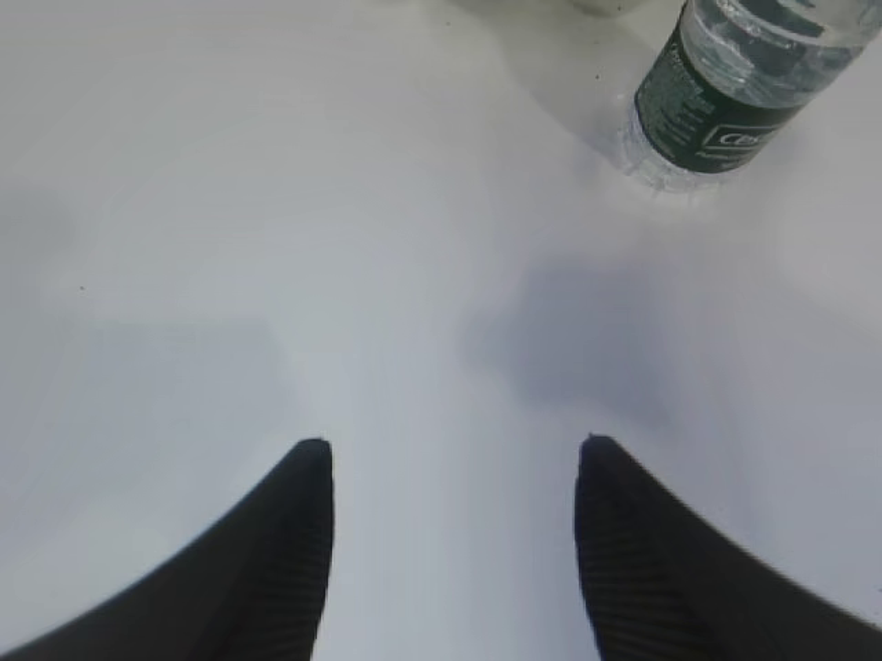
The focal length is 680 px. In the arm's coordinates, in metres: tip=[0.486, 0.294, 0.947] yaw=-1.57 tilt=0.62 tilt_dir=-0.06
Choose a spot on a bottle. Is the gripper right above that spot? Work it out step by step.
Bottle: at (739, 68)
Spot straight below the gripper: (429, 483)
Error right in the image ≈ 0.103 m
Error up in the image ≈ 0.143 m
Image right, in the arm's axes = (cos(yaw), sin(yaw)) = (cos(-1.57), sin(-1.57)) = (0.001, -1.000)
Image up, in the arm's axes = (-sin(yaw), cos(yaw)) = (1.000, 0.001)
Move = error right · image right + error up · image up = 0.103 · (0.001, -1.000) + 0.143 · (1.000, 0.001) = (0.143, -0.103) m
Target = tip + move = (0.486, 0.294) + (0.143, -0.103) = (0.629, 0.191) m
Distance to move = √(0.143² + (-0.103)²) = 0.176 m
Lined up (within 0.02 m)? 0.176 ≥ 0.02, so no
